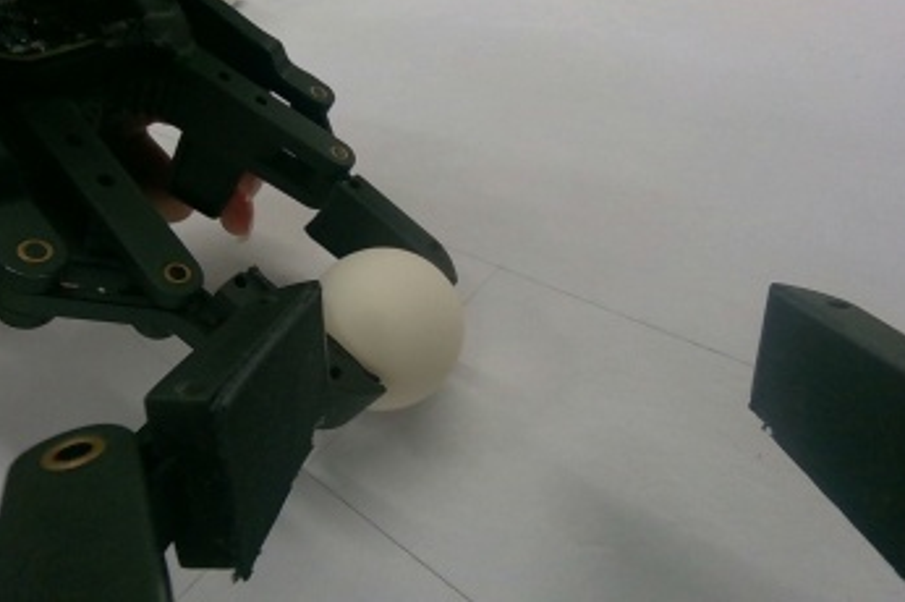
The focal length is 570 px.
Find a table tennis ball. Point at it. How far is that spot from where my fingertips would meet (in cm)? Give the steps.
Where the fingertips would meet: at (533, 320), depth ≈ 11.2 cm
Table tennis ball: at (391, 297), depth ≈ 13.2 cm
Ahead = object depth − fingertip depth = 13.2 − 11.2 = 2.0 cm
Right of the fingertips ≈ -3.1 cm
Down from the fingertips ≈ -0.4 cm
Straight-line distance = √(ahead² + right² + down²) = √(2.0² + (-3.1)² + (-0.4)²) = 3.7 cm
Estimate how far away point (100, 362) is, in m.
0.19
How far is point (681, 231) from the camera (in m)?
0.20
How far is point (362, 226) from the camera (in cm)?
15.7
